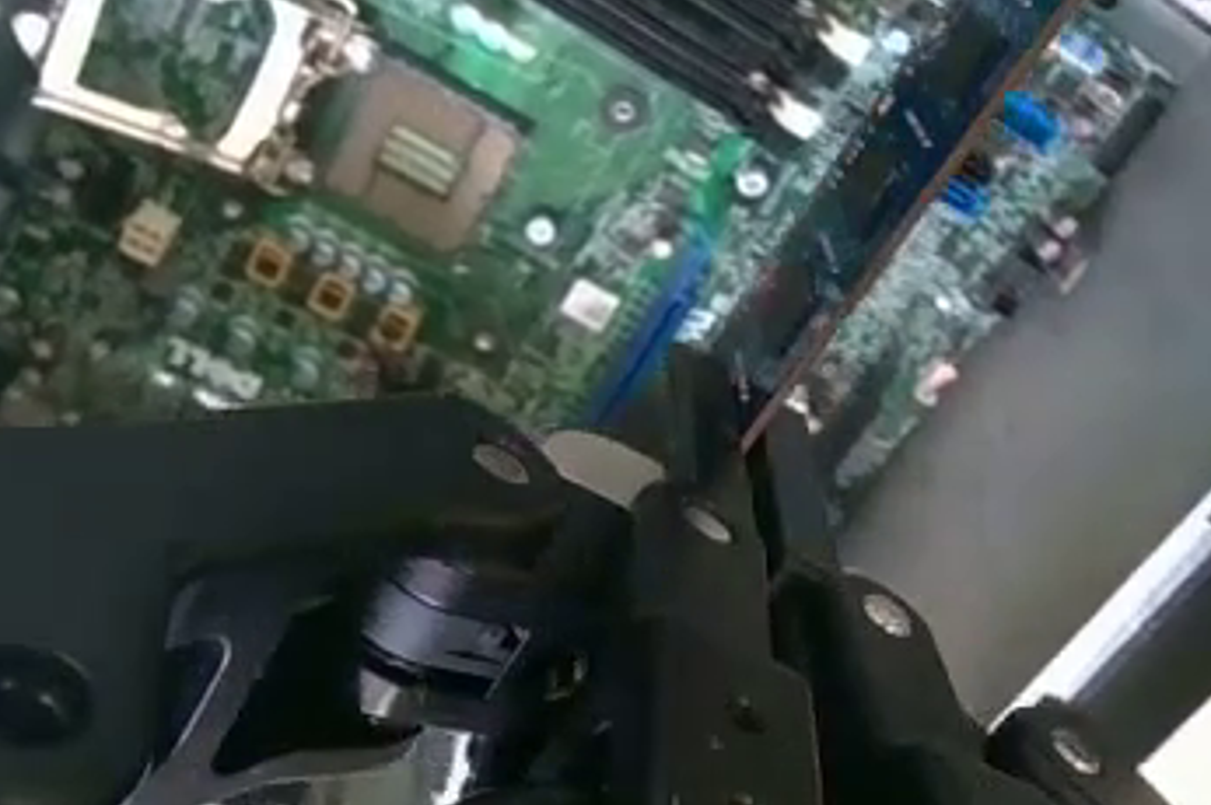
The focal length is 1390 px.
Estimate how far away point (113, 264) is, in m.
0.370
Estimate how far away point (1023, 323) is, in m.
0.375
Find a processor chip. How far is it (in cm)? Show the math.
Location: (425, 152)
Opposite edges: (349, 113), (490, 198)
Size in pixels = sqrt((490 - 349)^2 + (198 - 113)^2) = 165 px
Actual size: about 4.1 cm
Distance from the camera = focal length * actual size / size in pixels = 1390 * 4.1 / 165 = 34.5 cm
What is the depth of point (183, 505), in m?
0.091
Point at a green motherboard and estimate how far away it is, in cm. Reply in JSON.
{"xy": [502, 211], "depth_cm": 36.6}
